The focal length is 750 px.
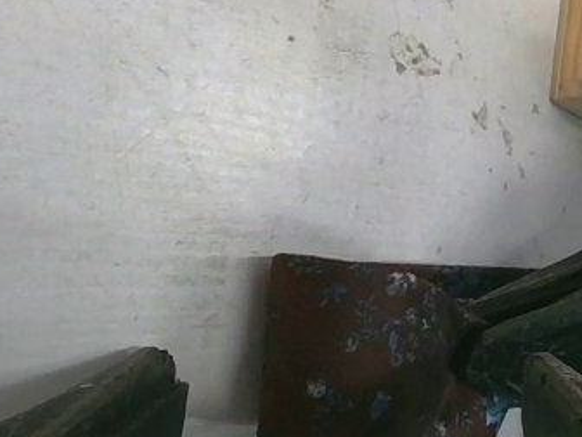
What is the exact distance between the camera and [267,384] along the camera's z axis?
6.49 inches

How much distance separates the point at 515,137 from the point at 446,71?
0.04 meters

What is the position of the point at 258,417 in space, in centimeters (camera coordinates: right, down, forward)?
(-0.7, 4.6, 17.1)

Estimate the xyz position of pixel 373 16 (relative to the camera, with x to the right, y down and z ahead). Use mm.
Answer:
(22, -51, 195)

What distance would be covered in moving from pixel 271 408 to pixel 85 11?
87mm

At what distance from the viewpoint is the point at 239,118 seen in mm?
168

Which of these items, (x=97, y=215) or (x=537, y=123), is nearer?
(x=97, y=215)

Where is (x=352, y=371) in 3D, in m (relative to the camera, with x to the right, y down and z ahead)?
(0.013, 0.033, 0.158)

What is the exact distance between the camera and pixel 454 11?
0.22 m

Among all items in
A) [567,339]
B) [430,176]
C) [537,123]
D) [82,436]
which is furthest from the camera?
[537,123]

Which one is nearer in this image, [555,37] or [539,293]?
[539,293]

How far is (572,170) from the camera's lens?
27.0 cm

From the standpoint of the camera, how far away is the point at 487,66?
230 millimetres

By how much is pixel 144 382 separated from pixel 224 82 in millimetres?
68

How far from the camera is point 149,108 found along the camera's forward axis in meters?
0.15

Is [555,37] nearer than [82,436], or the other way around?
[82,436]

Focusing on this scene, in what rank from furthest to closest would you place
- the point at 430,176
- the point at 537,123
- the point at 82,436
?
the point at 537,123
the point at 430,176
the point at 82,436

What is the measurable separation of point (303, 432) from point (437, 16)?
12.2 centimetres

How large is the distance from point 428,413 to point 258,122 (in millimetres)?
77

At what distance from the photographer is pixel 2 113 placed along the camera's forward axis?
13.4cm

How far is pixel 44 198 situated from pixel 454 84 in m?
0.13

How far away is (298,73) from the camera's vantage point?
0.18 m

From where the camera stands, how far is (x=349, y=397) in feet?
0.52
